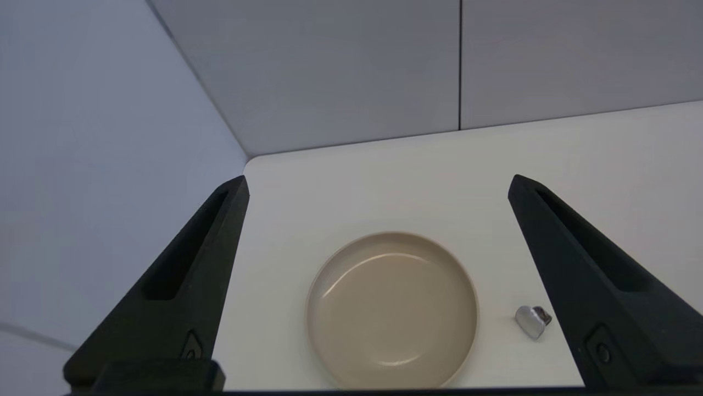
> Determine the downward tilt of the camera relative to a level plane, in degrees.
49
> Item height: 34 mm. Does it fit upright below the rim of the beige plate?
No.
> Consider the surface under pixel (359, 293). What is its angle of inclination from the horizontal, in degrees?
2
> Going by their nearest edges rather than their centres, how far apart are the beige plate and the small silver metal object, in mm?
43
